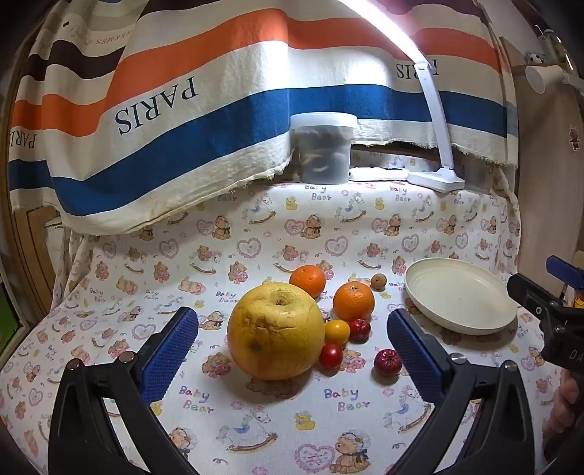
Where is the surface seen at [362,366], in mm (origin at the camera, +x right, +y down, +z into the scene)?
(70, 119, 187)

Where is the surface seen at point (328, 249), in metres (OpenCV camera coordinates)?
(0.057, 0.009, 0.338)

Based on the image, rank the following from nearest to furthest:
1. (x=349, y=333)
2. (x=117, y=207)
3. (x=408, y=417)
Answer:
(x=408, y=417) < (x=349, y=333) < (x=117, y=207)

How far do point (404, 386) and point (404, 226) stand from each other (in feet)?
0.823

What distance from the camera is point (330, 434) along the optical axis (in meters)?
0.123

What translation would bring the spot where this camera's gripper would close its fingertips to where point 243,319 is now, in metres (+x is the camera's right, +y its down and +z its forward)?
(-0.036, 0.024, 0.035)

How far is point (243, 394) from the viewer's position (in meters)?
0.162

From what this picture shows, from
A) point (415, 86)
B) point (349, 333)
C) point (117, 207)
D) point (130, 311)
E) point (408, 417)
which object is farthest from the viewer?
point (415, 86)

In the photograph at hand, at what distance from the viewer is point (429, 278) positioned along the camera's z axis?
311 millimetres

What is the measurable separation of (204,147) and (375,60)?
1.042 ft

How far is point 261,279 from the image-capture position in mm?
337

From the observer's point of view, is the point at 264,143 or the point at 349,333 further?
the point at 264,143

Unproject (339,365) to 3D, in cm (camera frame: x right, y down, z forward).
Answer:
(4.6, 11.4, 18.5)

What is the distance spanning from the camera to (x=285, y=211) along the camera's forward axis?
31.1 cm

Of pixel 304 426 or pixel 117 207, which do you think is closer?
pixel 304 426

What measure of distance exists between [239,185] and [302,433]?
0.894 ft

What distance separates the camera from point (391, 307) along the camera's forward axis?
271 millimetres

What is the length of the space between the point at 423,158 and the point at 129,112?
543 millimetres

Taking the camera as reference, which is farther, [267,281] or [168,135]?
[267,281]

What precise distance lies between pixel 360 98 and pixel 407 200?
18.7 cm

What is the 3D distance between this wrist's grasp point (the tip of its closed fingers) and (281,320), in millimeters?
37

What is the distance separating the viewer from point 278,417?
14.1cm

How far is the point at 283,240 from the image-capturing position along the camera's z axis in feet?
1.080

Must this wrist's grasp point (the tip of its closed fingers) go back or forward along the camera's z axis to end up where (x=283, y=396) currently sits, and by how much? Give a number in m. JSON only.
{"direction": "forward", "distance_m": 0.031}

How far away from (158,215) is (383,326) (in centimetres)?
31.1

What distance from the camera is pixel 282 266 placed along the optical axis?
340 millimetres

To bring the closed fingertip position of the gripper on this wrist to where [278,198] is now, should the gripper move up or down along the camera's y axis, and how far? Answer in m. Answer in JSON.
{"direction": "up", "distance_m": 0.098}
